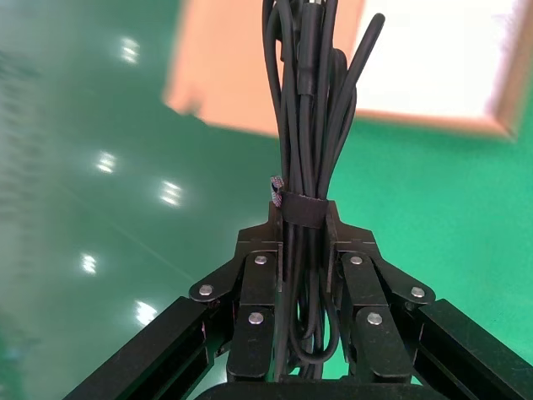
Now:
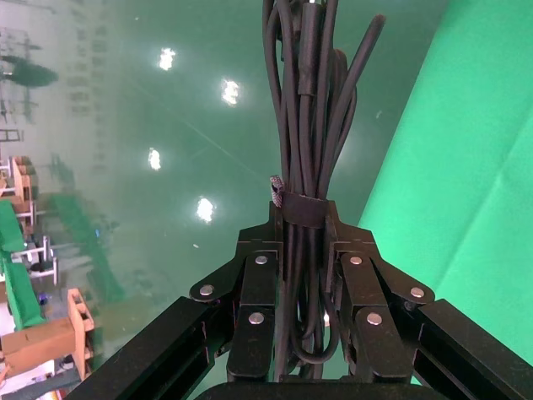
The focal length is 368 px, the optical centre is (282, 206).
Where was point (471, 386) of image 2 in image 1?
on the gripper
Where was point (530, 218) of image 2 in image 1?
hidden
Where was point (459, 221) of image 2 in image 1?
hidden
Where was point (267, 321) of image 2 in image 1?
on the gripper
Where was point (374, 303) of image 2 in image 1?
on the gripper
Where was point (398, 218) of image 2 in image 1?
hidden
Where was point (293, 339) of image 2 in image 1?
moved
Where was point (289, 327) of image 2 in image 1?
moved
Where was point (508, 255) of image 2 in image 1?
hidden
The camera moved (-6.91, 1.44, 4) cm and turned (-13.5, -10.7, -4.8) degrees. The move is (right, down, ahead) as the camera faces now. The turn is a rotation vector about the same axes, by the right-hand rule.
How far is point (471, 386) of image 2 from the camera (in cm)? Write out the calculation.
In image 1: it moves with the camera, so can't triangulate
Depth ≈ 8.7 cm
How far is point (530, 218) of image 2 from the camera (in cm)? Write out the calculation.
In image 1: hidden, so can't triangulate
Depth ≈ 33.1 cm
